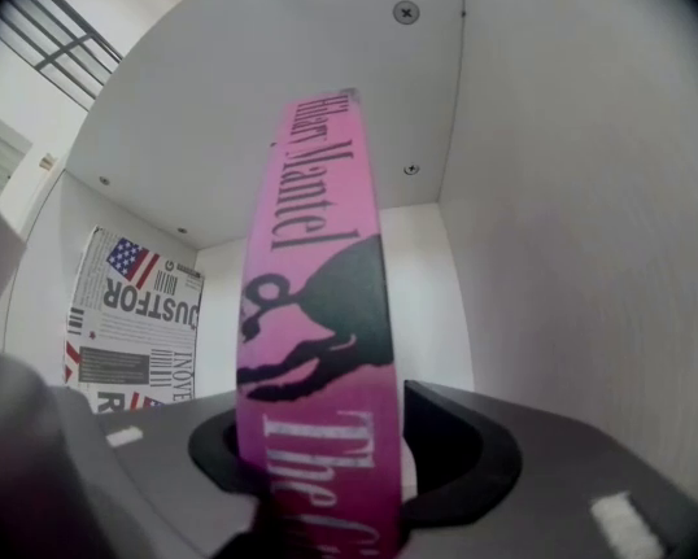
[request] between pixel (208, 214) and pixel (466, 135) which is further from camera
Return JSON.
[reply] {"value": "pixel (208, 214)"}
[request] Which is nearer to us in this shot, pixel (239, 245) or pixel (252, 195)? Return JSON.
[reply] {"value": "pixel (252, 195)"}
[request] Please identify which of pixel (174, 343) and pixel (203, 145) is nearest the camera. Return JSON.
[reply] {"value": "pixel (203, 145)"}
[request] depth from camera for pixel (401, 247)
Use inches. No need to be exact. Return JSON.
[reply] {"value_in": 8}
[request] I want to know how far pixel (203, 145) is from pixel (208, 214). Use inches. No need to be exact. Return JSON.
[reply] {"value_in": 4}
